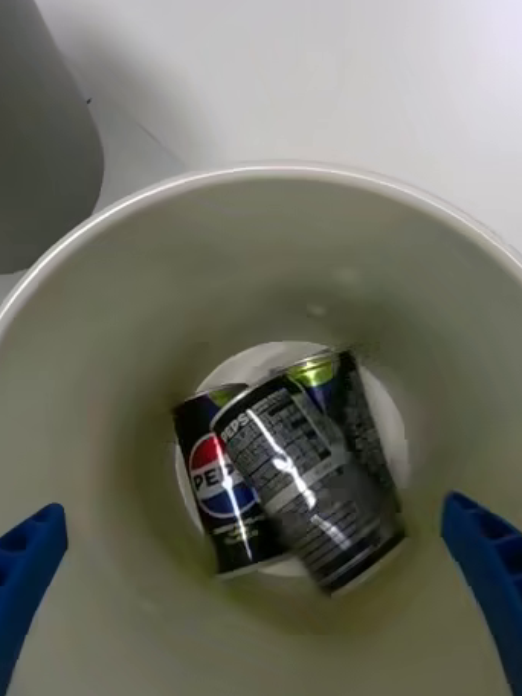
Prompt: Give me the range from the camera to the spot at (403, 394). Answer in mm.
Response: Around 355 millimeters

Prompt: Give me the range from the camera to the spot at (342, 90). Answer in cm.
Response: Around 43.0 centimeters

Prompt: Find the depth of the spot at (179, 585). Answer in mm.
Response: Around 298 millimeters

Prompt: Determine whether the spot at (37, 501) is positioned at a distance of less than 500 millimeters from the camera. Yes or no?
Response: Yes

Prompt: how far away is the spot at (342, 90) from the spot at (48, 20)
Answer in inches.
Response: Around 9.2 inches

